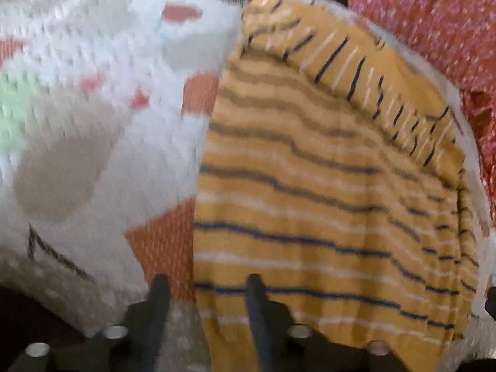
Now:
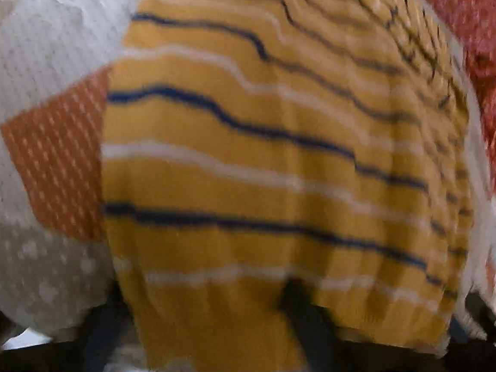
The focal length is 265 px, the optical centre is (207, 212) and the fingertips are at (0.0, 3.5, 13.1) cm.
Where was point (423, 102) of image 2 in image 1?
[401, 179]
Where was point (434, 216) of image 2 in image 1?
[410, 268]
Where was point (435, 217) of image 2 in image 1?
[411, 269]
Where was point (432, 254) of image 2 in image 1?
[411, 296]
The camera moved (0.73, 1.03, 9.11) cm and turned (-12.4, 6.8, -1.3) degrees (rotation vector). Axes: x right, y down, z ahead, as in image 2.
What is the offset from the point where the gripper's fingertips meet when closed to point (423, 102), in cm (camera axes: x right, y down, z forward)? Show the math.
Match in image 1: (401, 179)
Lens distortion: too large to triangulate
Depth by eye ≈ 15.2 cm
Right of the camera ≈ 18.0 cm
Down from the camera ≈ -9.1 cm
From the fingertips = (right, down, depth) - fingertips = (18.0, -9.1, 15.2) - (0.0, 3.5, 13.1) = (18.0, -12.6, 2.1) cm
Between the fingers? no
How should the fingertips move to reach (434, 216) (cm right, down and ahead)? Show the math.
Match in image 1: (410, 268)
Lens distortion: too large to triangulate
Depth by eye ≈ 13.7 cm
Right of the camera ≈ 16.2 cm
Down from the camera ≈ 0.3 cm
From the fingertips = (right, down, depth) - fingertips = (16.2, 0.3, 13.7) - (0.0, 3.5, 13.1) = (16.2, -3.2, 0.6) cm
Between the fingers? no
